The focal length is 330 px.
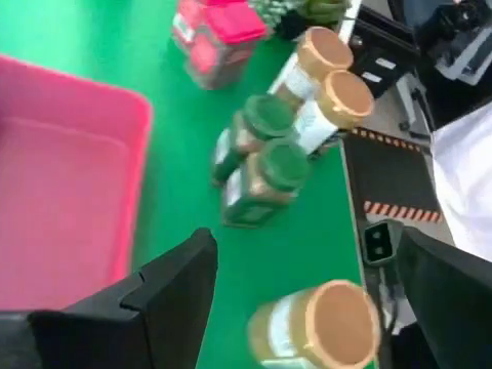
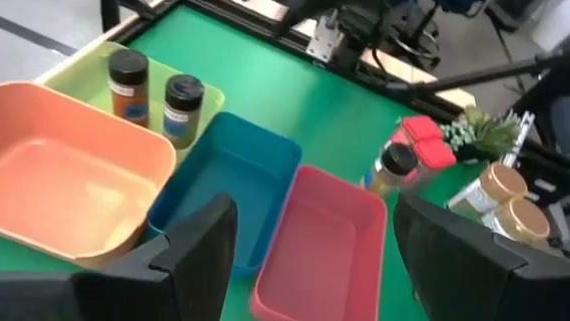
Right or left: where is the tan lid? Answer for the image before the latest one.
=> right
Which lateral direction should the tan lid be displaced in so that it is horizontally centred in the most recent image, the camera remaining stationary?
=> left
